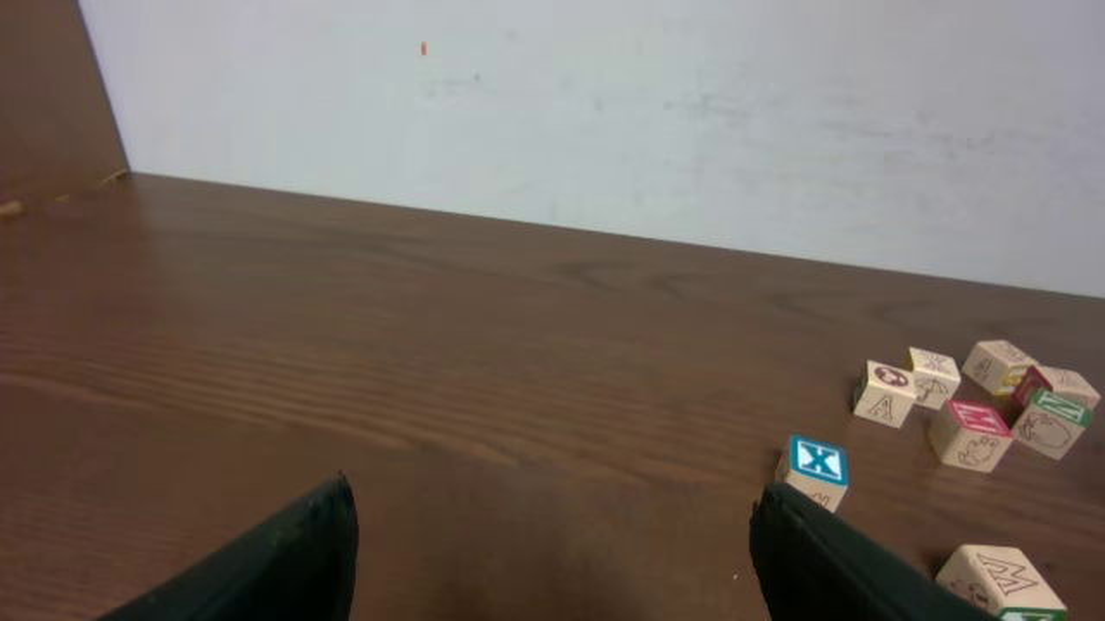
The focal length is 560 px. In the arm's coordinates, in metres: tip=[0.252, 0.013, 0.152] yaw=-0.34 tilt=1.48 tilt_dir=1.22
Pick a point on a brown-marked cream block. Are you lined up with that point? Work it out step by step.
Brown-marked cream block: pixel (884, 397)
Where the gripper would land if it went straight down: below the image
Gap right in the image ≈ 0.232 m
Gap up in the image ≈ 0.224 m
Image right, in the arm's axes = (cos(yaw), sin(yaw)) = (cos(-0.34), sin(-0.34)) = (0.943, -0.333)
Image up, in the arm's axes = (-sin(yaw), cos(yaw)) = (0.333, 0.943)
Move = gap right × image right + gap up × image up = 0.232 × (0.943, -0.333) + 0.224 × (0.333, 0.943) = (0.293, 0.134) m
Goal = tip + move = (0.252, 0.013) + (0.293, 0.134) = (0.545, 0.147) m
Length of the move = √(0.293² + 0.134²) = 0.322 m
Lined up (within 0.02 m)? 0.322 ≥ 0.02, so no
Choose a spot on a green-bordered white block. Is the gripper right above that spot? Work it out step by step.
Green-bordered white block: pixel (1054, 421)
Where the gripper would land if it went straight down: below the image
Gap right in the image ≈ 0.339 m
Gap up in the image ≈ 0.210 m
Image right, in the arm's axes = (cos(yaw), sin(yaw)) = (cos(-0.34), sin(-0.34)) = (0.943, -0.333)
Image up, in the arm's axes = (-sin(yaw), cos(yaw)) = (0.333, 0.943)
Move = gap right × image right + gap up × image up = 0.339 × (0.943, -0.333) + 0.210 × (0.333, 0.943) = (0.390, 0.085) m
Goal = tip + move = (0.252, 0.013) + (0.390, 0.085) = (0.642, 0.098) m
Length of the move = √(0.390² + 0.085²) = 0.399 m
Lined up (within 0.02 m)? 0.399 ≥ 0.02, so no
